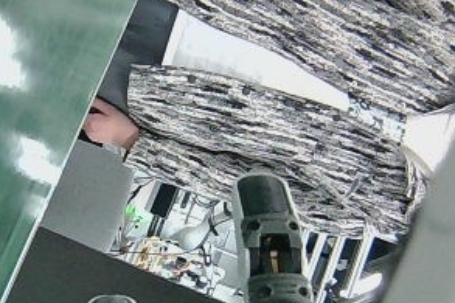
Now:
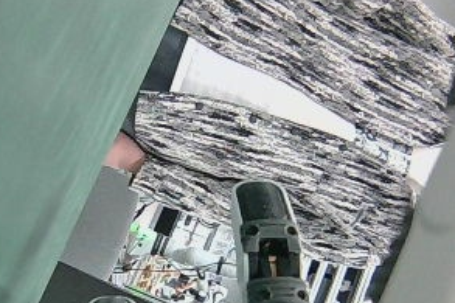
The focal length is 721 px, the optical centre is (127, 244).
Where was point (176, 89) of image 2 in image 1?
[168, 62]
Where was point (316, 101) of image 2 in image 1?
[308, 71]
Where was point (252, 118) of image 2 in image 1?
[245, 90]
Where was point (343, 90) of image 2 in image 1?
[336, 60]
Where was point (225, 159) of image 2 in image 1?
[219, 132]
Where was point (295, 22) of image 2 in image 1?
out of view
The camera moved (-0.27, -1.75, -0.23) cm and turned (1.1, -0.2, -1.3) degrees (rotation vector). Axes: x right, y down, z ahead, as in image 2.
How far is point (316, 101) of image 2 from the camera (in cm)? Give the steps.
Same point in image 1: (308, 71)
Lens distortion: small
With the camera's turn undone = (308, 71) rotated by (-1.1, 0.2, 1.3) degrees = (314, 90)
Parallax in y = 90 - 101 = -11 px
Pixels from centre = 90 - 244 = -154 px
Depth = (focal length * move down - pixels from centre * move ahead) / parallax = (721 * (-1.75) - (-154) * (-0.23)) / (-11) = (-1261.75 - 35.42) / (-11) = -1297.17 / (-11) = 117.9 cm
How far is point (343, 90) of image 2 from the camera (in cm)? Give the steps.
Same point in image 1: (336, 60)
Lens distortion: small
With the camera's turn undone = (336, 60) rotated by (-1.1, 0.2, 1.3) degrees = (342, 79)
Parallax in y = 79 - 90 = -11 px
Pixels from centre = 79 - 244 = -165 px
Depth = (focal length * move down - pixels from centre * move ahead) / parallax = (721 * (-1.75) - (-165) * (-0.23)) / (-11) = (-1261.75 - 37.95) / (-11) = -1299.7 / (-11) = 118.2 cm
